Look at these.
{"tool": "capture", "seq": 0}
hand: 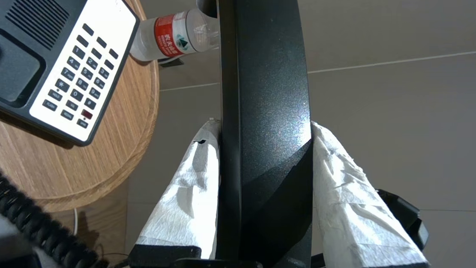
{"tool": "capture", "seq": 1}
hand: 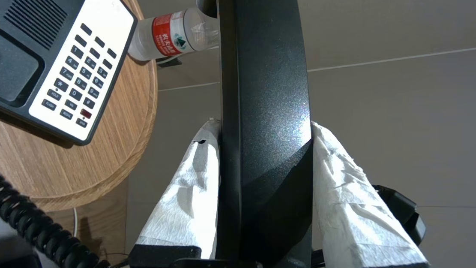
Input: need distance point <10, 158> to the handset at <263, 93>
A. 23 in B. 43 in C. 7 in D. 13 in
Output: D
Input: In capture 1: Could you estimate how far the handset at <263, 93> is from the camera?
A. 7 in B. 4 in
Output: B
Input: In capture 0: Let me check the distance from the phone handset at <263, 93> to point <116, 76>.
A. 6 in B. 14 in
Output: B
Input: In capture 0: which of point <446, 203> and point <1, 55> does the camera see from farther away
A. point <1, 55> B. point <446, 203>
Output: B
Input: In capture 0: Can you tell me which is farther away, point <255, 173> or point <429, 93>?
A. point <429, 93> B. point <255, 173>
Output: A
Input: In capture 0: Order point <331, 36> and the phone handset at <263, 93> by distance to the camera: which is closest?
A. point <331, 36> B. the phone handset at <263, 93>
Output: B
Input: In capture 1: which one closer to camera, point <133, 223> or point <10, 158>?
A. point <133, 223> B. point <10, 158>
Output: B
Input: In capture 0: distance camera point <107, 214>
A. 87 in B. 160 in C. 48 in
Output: C
